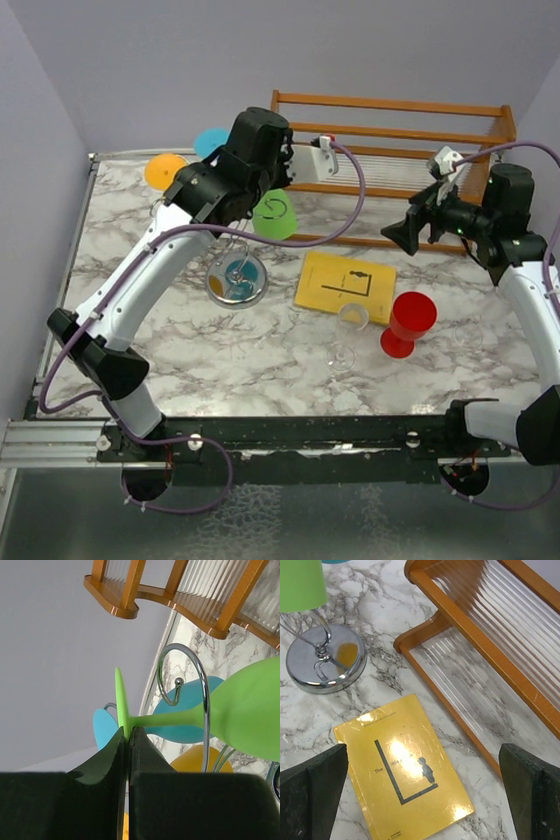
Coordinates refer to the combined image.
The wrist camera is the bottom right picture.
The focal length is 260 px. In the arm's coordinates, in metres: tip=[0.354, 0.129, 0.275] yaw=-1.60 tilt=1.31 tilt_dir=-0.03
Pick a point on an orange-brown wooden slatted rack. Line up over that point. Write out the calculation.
Orange-brown wooden slatted rack: pixel (531, 644)
Spot straight below the gripper: (428, 798)
Gap right in the image ≈ 0.202 m
Gap up in the image ≈ 0.287 m
Image right, in the arm's axes = (cos(yaw), sin(yaw)) = (cos(-1.60), sin(-1.60)) = (-0.029, -1.000)
Image up, in the arm's axes = (-sin(yaw), cos(yaw)) = (1.000, -0.029)
Move = gap right × image right + gap up × image up = 0.202 × (-0.029, -1.000) + 0.287 × (1.000, -0.029) = (0.281, -0.210) m
Goal = tip + move = (0.354, 0.129) + (0.281, -0.210) = (0.635, -0.081) m
Length of the move = √(0.281² + (-0.210)²) = 0.351 m
Lined up before the move (within 0.02 m)? 0.351 ≥ 0.02, so no
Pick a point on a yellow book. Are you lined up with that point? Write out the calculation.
Yellow book: pixel (402, 774)
Spot straight below the gripper: (428, 798)
Gap right in the image ≈ -0.039 m
Gap up in the image ≈ 0.036 m
Image right, in the arm's axes = (cos(yaw), sin(yaw)) = (cos(-1.60), sin(-1.60)) = (-0.029, -1.000)
Image up, in the arm's axes = (-sin(yaw), cos(yaw)) = (1.000, -0.029)
Move = gap right × image right + gap up × image up = -0.039 × (-0.029, -1.000) + 0.036 × (1.000, -0.029) = (0.037, 0.038) m
Goal = tip + move = (0.354, 0.129) + (0.037, 0.038) = (0.391, 0.167) m
Length of the move = √(0.037² + 0.038²) = 0.053 m
Lined up (within 0.02 m)? 0.053 ≥ 0.02, so no
